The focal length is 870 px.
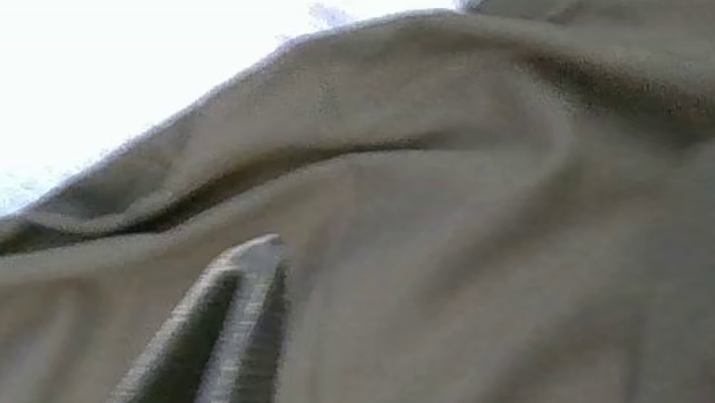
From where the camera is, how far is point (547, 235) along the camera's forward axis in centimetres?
21.9

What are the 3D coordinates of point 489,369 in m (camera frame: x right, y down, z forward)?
(0.034, 0.043, 0.218)

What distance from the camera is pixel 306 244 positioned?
243mm

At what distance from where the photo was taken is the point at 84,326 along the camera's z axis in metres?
0.261

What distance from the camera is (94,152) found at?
0.891 feet

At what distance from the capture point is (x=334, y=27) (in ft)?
0.803

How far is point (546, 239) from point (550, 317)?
0.020 metres

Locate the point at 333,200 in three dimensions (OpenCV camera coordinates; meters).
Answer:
(-0.006, 0.000, 0.241)

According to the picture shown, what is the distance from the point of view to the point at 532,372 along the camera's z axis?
0.214m

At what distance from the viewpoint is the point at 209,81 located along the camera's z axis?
258 millimetres

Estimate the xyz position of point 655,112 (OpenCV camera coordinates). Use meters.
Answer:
(0.074, -0.022, 0.213)

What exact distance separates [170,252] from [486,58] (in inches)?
4.09

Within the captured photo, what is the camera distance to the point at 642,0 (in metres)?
0.212

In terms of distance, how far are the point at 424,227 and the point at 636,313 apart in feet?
0.194

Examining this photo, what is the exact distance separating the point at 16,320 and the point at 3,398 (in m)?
0.024

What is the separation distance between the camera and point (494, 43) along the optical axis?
0.739ft

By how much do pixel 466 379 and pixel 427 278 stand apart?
0.092ft

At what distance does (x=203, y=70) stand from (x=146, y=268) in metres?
0.059
